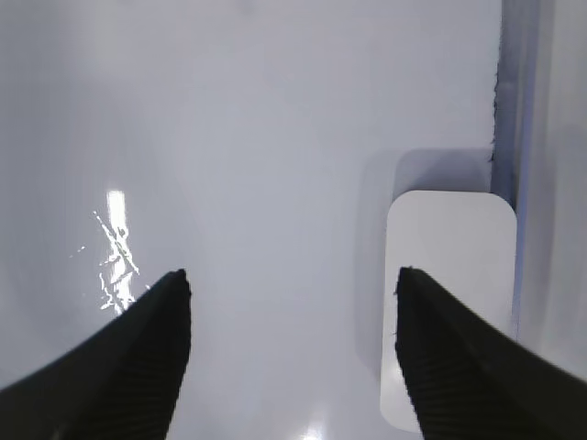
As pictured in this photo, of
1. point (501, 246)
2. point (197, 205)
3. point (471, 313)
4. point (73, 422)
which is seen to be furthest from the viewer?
point (197, 205)

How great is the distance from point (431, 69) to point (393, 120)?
34mm

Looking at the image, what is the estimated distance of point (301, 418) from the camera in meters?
0.295

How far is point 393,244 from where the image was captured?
0.800 ft

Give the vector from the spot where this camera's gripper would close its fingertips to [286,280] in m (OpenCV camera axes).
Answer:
(-0.005, 0.023, 0.163)

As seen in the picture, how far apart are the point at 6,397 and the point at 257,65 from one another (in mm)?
233

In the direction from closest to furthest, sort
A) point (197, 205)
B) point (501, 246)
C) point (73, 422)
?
1. point (73, 422)
2. point (501, 246)
3. point (197, 205)

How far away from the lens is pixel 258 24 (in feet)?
0.878

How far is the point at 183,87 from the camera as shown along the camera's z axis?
0.923 feet

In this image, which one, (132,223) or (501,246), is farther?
(132,223)

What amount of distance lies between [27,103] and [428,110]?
0.260m

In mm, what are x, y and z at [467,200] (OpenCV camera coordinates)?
(89, -2, 234)

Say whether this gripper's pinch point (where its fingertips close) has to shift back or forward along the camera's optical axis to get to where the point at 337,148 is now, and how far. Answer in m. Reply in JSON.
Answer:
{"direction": "forward", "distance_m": 0.146}

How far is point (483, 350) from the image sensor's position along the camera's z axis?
0.262ft

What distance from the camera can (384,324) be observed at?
0.252 m

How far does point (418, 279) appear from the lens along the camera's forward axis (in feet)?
0.358

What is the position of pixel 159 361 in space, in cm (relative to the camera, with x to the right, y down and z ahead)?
(-2.9, 3.3, 9.6)

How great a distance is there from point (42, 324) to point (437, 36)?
32.4 centimetres

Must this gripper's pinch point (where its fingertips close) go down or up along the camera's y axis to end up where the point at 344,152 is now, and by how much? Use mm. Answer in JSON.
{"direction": "up", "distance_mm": 56}

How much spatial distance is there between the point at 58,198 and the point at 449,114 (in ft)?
0.849

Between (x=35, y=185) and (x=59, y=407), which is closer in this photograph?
(x=59, y=407)

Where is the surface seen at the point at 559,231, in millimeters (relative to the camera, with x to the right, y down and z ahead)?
(146, 16, 252)

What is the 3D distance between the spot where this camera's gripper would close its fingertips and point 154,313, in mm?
40

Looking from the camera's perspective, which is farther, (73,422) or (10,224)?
(10,224)

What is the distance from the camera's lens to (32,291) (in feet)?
1.062

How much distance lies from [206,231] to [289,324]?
3.15 inches

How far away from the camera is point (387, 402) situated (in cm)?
25.8
